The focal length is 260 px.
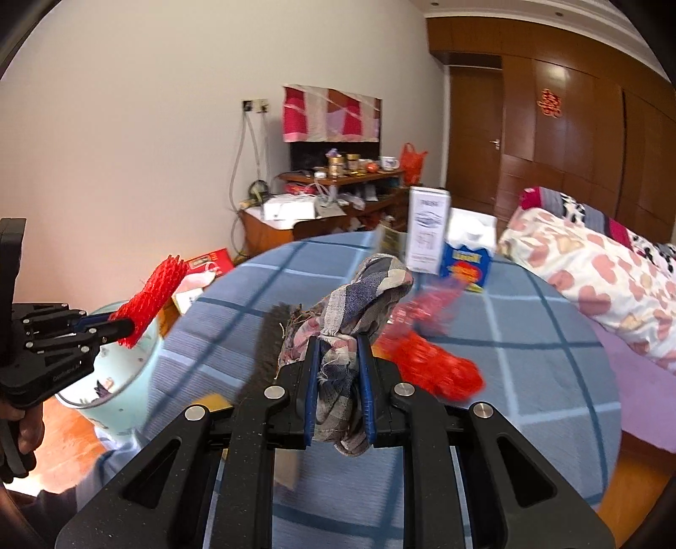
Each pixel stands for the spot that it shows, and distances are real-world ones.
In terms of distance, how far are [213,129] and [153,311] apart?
1.371m

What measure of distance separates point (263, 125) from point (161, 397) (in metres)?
1.600

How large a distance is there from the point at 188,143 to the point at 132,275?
77.2 cm

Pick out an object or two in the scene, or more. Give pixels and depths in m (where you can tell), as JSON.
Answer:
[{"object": "checked rag", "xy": [363, 296], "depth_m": 0.115}, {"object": "red foam net", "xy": [148, 296]}, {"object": "pale blue bin", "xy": [123, 406]}, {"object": "bed", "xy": [592, 270]}]

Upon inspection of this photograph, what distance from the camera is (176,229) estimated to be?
48.56 inches

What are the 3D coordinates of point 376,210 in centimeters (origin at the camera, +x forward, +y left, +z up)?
(175.1, -29.2, 46.2)

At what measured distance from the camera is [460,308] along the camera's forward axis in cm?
32.2

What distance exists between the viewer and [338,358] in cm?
10.3

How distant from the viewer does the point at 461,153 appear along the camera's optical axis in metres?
3.251

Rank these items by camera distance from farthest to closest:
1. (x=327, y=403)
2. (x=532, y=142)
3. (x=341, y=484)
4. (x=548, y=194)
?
(x=532, y=142)
(x=548, y=194)
(x=341, y=484)
(x=327, y=403)

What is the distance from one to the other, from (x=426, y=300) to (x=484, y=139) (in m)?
3.848

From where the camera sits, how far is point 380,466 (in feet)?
0.518

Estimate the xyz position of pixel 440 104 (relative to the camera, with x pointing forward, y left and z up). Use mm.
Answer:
(2951, -1553, 2511)

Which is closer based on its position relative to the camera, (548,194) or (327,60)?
(548,194)

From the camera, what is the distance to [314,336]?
113 millimetres

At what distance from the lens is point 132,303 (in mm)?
192

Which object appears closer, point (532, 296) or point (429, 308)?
point (429, 308)

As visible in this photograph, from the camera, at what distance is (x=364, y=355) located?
0.100 metres
